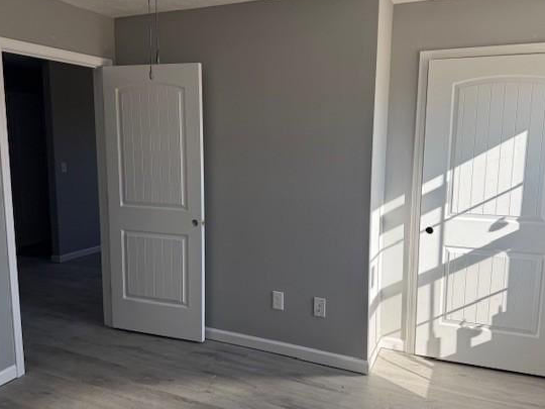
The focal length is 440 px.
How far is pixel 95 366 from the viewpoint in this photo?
114 inches

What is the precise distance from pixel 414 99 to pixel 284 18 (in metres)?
0.98

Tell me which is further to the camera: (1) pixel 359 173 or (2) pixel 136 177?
(2) pixel 136 177

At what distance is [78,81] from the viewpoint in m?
5.26

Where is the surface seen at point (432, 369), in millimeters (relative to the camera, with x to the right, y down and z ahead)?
(1045, 1073, 2878)

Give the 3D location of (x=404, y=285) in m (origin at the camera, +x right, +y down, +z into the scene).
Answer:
(0.91, 0.56, 3.04)

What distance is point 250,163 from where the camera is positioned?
2.98 meters

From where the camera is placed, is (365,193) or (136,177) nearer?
(365,193)

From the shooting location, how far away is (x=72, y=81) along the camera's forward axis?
17.0ft

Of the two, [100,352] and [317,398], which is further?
[100,352]

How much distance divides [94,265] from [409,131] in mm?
3872

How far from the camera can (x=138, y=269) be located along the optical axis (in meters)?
3.31

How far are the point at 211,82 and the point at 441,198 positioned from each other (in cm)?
173

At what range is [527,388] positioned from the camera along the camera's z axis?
265 cm

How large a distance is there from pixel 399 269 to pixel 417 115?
104 centimetres

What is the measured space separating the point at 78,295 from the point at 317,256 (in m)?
2.53

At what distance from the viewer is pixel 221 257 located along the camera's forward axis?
3.17 meters

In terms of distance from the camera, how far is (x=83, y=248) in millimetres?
5501

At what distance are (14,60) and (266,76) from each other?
12.3ft

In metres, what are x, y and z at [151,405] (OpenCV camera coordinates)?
(-0.67, 1.11, 2.48)

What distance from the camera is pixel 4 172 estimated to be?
2627mm
